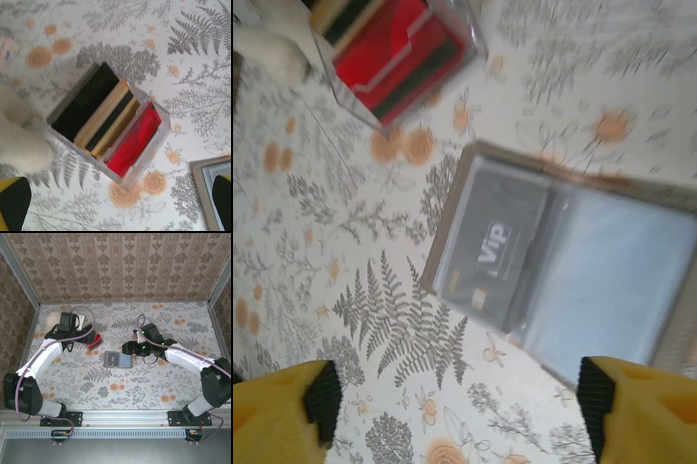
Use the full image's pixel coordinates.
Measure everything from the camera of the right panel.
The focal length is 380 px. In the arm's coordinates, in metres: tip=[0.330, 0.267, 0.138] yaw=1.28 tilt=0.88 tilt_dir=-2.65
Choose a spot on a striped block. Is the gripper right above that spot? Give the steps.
Striped block: at (399, 53)
Going straight down, the gripper lands at: (613, 328)
Gap right in the picture ≈ -0.111 m
Gap up in the picture ≈ 0.172 m
Picture right, in the arm's axes = (cos(yaw), sin(yaw)) = (cos(1.28), sin(1.28)) = (0.287, 0.958)
Picture up, in the arm's axes = (-sin(yaw), cos(yaw)) = (-0.958, 0.287)
Move = gap right × picture right + gap up × picture up = -0.111 × (0.287, 0.958) + 0.172 × (-0.958, 0.287) = (-0.197, -0.057) m
New position = tip + move = (0.330, 0.267) + (-0.197, -0.057) = (0.133, 0.210) m
Distance to move = √((-0.197)² + (-0.057)²) = 0.205 m
Lined up (within 0.02 m)? 0.205 ≥ 0.02, so no
